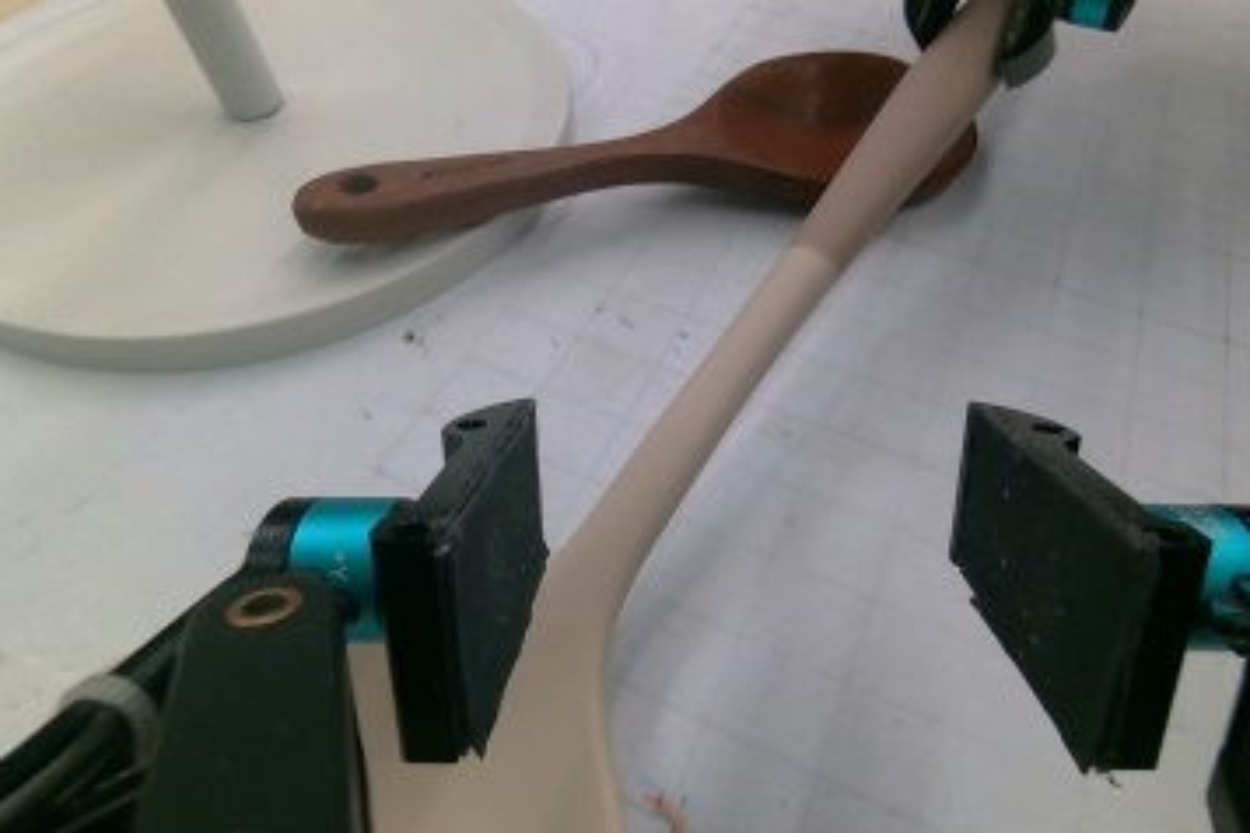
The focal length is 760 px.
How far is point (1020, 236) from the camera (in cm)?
23.9
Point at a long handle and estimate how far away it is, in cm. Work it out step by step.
Location: (390, 201)
Edge pixels: (295, 214), (698, 160)
Size in pixels = √((698 - 295)² + (214 - 160)²) = 407 px
Actual size ≈ 11.2 cm
Depth = focal length · actual size / size in pixels = 760 · 11.2 / 407 = 20.9 cm
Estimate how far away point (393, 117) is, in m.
0.25
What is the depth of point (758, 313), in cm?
18.5
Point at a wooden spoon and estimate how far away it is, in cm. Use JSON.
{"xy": [765, 141], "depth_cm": 23.6}
